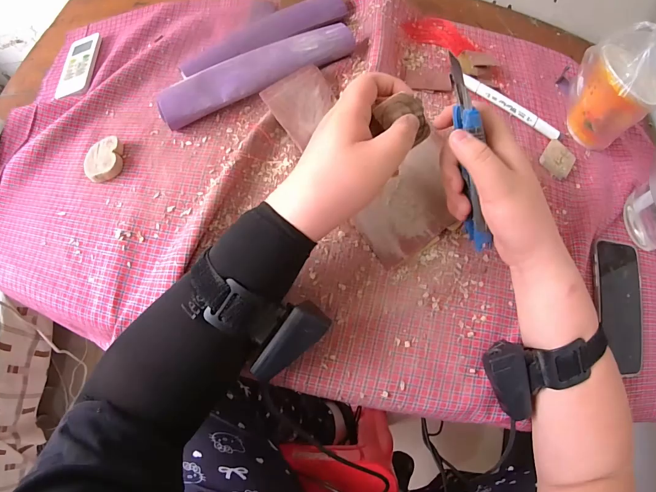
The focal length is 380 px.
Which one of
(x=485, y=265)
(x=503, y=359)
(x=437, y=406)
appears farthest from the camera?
(x=485, y=265)

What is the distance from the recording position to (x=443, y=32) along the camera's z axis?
447mm

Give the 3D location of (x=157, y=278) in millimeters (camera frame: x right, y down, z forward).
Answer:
(-160, 30, 330)

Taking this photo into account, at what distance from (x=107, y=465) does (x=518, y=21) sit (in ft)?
2.449

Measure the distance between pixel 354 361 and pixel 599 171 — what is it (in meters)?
0.381

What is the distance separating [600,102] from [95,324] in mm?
596

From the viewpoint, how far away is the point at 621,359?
0.306 metres

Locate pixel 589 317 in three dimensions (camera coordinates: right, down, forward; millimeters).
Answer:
(213, 55, 248)

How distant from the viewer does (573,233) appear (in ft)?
1.159

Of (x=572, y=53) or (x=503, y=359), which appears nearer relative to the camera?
(x=503, y=359)

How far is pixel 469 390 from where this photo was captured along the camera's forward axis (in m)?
0.307

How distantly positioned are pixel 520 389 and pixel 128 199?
0.423m

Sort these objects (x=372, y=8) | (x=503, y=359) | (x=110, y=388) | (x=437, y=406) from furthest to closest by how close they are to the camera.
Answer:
(x=372, y=8) → (x=437, y=406) → (x=503, y=359) → (x=110, y=388)

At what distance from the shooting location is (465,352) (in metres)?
0.319

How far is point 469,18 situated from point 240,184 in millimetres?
426

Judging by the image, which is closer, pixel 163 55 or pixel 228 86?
pixel 228 86

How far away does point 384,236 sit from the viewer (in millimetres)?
348

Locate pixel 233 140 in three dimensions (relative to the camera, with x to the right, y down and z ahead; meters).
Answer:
(-0.100, -0.114, 0.385)

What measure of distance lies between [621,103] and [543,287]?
0.236 metres

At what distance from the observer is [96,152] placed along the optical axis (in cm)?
36.6

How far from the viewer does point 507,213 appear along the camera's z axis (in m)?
0.243

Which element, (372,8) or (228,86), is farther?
(372,8)

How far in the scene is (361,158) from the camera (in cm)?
25.2
